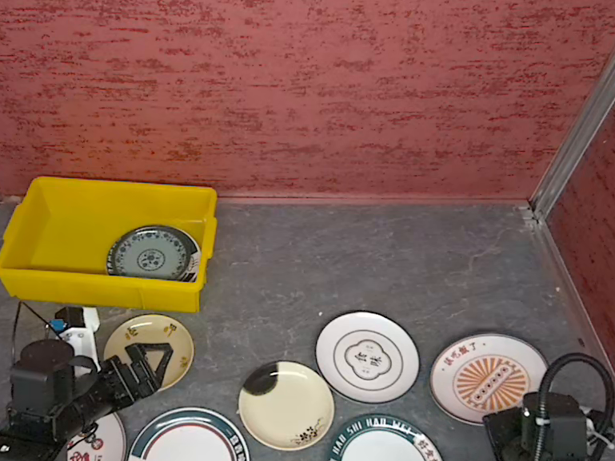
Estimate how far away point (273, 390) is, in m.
0.958
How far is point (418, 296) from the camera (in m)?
1.099
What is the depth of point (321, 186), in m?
1.261
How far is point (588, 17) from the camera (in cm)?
97.4
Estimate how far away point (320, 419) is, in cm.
92.3
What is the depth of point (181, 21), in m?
0.962
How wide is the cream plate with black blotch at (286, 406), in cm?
15.6
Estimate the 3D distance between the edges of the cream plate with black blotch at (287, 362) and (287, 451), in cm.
14.4
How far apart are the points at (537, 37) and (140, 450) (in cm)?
95.1
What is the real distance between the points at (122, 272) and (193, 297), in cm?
16.7
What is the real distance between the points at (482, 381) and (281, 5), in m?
0.685
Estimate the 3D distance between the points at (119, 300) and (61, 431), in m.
0.420
